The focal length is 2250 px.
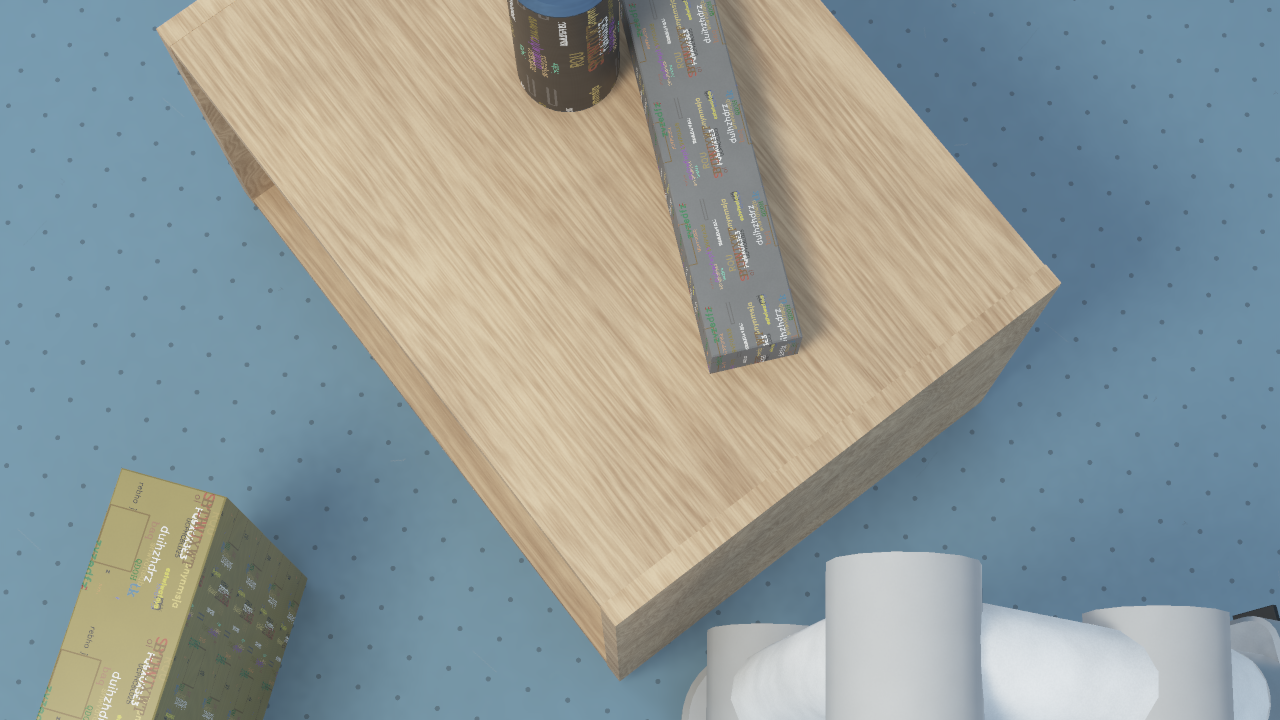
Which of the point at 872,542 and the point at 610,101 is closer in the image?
the point at 610,101

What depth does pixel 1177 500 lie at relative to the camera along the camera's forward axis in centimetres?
138.0

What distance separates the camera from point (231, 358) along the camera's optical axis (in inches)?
55.12

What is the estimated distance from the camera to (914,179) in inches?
45.04

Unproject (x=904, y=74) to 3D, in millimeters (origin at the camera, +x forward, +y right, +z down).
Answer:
(1445, 170, -184)

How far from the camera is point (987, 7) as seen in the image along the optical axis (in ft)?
4.778

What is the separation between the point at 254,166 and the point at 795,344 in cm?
42.5

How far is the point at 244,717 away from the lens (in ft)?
4.227

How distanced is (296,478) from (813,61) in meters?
0.438

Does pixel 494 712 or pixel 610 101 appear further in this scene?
pixel 494 712

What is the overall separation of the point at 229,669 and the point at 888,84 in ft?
1.540

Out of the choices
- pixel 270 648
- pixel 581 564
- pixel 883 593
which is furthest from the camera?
pixel 270 648

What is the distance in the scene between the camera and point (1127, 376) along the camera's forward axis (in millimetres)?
1398

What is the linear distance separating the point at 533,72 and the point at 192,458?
0.410 meters

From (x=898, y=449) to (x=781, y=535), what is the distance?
9.1cm

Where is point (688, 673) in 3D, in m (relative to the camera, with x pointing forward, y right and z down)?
(1.354, 0.029, 0.189)

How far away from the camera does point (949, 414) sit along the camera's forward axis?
4.346 ft

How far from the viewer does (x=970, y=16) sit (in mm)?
1455

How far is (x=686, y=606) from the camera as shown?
1240 millimetres

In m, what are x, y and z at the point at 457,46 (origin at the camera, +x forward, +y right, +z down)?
(1.161, -0.094, -0.162)

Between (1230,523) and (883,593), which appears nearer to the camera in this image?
(883,593)

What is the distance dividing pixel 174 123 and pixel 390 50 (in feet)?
1.063

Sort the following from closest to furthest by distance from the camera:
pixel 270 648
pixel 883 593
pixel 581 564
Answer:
1. pixel 883 593
2. pixel 581 564
3. pixel 270 648
